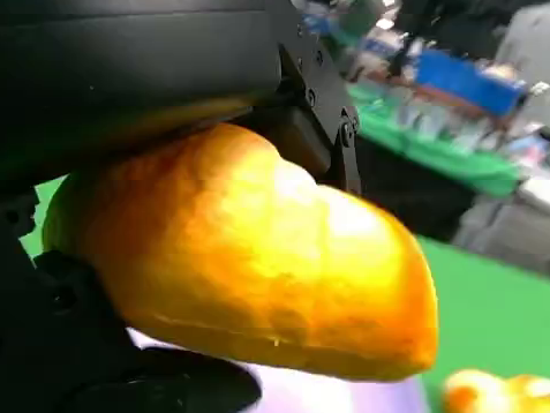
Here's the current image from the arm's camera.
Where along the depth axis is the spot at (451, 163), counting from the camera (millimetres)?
956 millimetres
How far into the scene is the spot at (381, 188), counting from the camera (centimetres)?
97.7 centimetres
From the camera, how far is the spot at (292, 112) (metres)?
0.127 metres
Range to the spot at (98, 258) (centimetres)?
8.4 centimetres
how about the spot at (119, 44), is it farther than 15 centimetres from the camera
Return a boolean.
False
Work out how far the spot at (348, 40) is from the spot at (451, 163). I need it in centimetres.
86.5 centimetres
